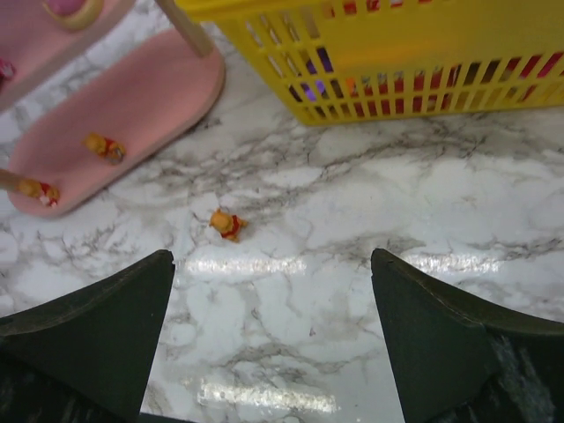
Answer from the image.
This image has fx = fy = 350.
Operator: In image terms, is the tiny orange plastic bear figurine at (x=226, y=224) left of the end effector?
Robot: yes
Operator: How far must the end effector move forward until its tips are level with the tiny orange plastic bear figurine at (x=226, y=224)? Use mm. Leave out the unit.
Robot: 164
